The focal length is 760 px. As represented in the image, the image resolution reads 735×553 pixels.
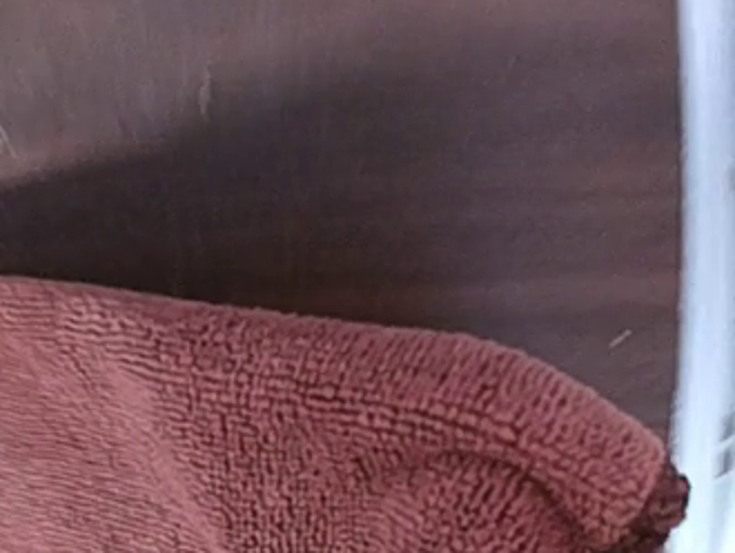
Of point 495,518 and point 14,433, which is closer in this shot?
point 495,518

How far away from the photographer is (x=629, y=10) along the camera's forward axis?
0.169 meters

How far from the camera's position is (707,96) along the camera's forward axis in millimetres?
170

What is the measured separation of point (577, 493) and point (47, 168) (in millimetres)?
140

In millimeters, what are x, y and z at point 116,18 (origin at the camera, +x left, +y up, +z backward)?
(60, 61, -167)

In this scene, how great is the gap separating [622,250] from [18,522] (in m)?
0.158

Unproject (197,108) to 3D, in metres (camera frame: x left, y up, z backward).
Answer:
(0.039, 0.039, -0.168)

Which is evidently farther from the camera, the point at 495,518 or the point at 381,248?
the point at 381,248

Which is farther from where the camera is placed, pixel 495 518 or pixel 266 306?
pixel 266 306

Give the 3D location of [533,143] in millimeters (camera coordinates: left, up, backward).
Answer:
(-38, 31, -170)

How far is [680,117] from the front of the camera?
0.171 metres

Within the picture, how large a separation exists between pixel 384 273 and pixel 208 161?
0.156 feet

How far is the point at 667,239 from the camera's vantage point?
0.565 ft

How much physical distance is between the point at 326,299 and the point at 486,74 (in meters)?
0.063

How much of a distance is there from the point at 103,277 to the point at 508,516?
11.7 centimetres

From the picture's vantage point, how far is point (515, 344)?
0.173 metres

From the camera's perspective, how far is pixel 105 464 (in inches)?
6.20

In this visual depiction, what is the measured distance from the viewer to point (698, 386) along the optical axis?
0.174 m

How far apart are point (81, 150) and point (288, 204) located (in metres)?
0.051

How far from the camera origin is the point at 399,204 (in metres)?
0.170

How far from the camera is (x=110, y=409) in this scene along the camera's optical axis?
0.151m
